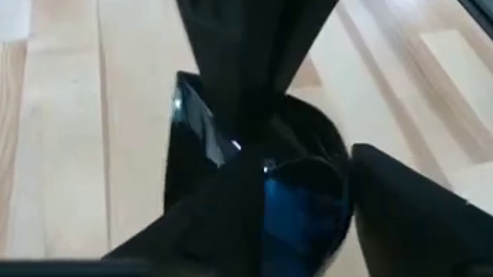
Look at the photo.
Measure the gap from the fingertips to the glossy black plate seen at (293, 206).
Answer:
10 mm
